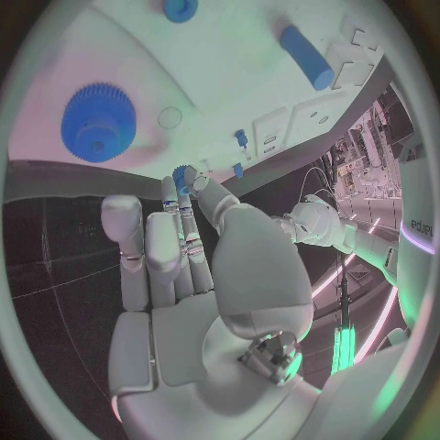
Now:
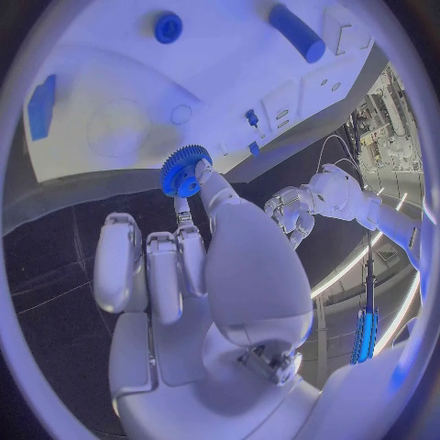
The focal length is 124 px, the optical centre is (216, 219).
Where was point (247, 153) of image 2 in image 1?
[231, 173]
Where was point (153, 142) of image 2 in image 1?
[135, 143]
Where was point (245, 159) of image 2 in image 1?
[228, 179]
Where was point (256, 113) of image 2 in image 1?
[246, 134]
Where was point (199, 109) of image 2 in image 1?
[190, 117]
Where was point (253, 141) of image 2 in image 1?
[238, 162]
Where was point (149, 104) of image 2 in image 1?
[138, 97]
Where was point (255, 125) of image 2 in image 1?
[244, 145]
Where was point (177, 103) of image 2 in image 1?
[168, 103]
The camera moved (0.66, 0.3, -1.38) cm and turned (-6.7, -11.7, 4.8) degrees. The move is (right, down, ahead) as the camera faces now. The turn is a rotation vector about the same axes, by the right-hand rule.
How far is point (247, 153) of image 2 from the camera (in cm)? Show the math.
Same point in image 1: (231, 173)
Lens distortion: too large to triangulate
Depth ≈ 30.1 cm
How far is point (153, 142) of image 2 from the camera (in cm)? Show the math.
Same point in image 1: (135, 143)
Lens distortion: too large to triangulate
Depth ≈ 12.3 cm
